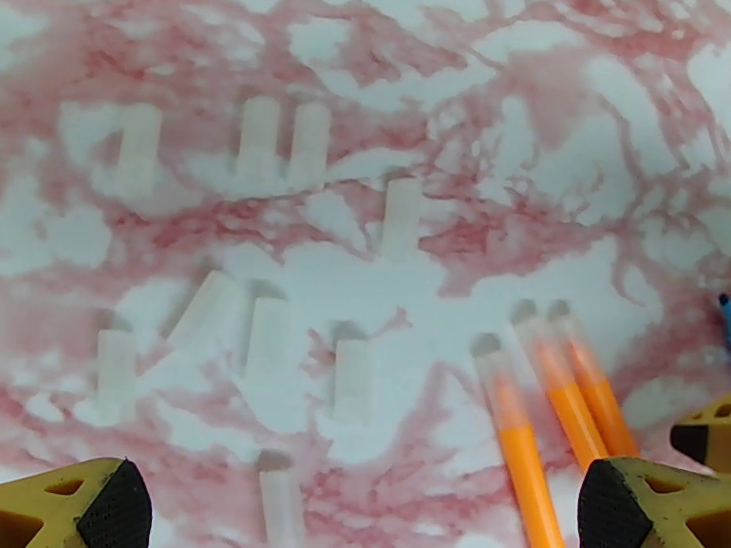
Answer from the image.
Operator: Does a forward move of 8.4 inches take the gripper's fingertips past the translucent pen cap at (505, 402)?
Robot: yes
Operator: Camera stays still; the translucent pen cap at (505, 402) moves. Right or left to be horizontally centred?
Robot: left
